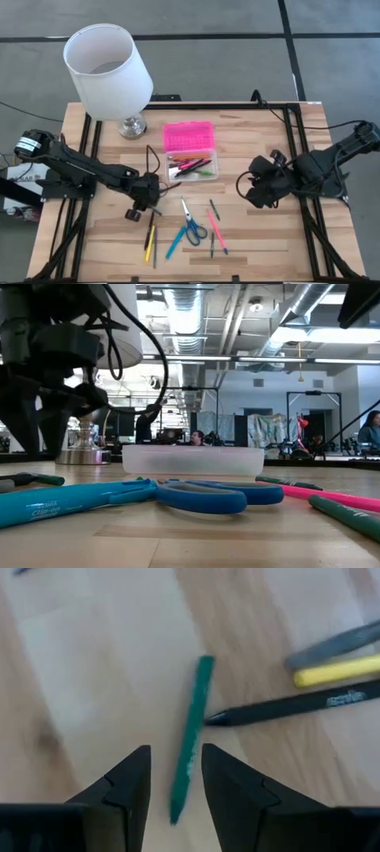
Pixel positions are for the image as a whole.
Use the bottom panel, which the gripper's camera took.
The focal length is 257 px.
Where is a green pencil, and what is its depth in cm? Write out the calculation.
Location: (190, 737)
Endpoints: (173, 824), (208, 656)
Apparent size = √((208 - 173)² + (824 - 656)²) = 172 px
True size ≈ 8.9 cm
Depth = focal length × true size / apparent size = 257 × 8.9 / 172 = 13.3 cm
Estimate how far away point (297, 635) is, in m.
0.138
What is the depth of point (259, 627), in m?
0.138
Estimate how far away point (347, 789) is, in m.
0.137
